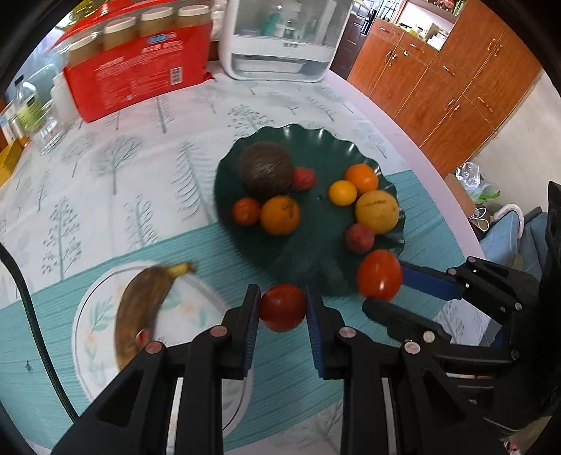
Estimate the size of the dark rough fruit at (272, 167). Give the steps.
Real size ≈ 5.7 cm
Opposite edges: (239, 177), (292, 162)
Size in the image = √((292 − 239)² + (177 − 162)²) = 55 px
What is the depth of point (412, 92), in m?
1.20
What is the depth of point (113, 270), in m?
0.18
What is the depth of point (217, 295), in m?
0.20
